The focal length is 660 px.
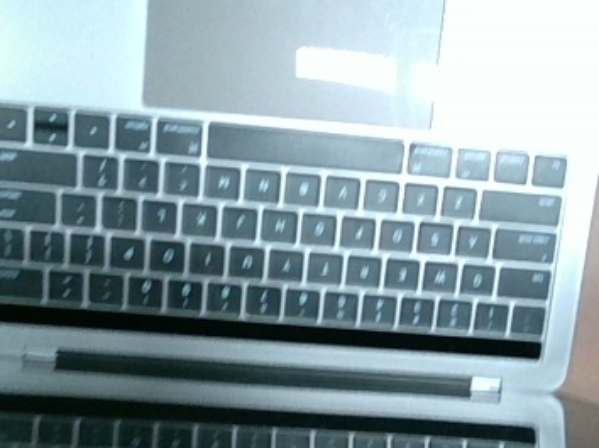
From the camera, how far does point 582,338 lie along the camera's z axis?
336mm

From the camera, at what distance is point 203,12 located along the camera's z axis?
0.300 metres

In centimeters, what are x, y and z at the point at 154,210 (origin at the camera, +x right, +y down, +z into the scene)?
(-6.8, -0.6, 30.7)

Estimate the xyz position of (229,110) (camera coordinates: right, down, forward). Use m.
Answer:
(-0.033, -0.052, 0.305)

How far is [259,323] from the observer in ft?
1.037

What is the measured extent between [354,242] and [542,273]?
0.311 ft

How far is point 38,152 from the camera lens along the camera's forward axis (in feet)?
0.984

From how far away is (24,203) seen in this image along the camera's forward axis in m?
0.302

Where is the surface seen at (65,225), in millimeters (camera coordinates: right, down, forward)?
(-110, 1, 304)

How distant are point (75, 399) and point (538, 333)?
0.223 meters

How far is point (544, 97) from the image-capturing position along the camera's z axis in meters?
0.316

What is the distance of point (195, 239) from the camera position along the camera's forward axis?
31.1 centimetres

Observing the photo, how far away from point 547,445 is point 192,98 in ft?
0.674

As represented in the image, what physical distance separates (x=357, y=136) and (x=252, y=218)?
2.46 inches

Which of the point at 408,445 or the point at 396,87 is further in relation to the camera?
the point at 396,87

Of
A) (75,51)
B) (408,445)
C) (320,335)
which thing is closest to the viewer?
(408,445)

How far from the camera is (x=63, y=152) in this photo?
0.301 m

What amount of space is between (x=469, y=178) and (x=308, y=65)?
9.3 centimetres

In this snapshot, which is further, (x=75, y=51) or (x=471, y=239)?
(x=471, y=239)

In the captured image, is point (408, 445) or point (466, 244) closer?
point (408, 445)

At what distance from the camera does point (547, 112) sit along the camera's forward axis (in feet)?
1.040

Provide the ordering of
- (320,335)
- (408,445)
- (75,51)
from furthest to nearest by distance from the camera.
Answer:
(320,335), (75,51), (408,445)
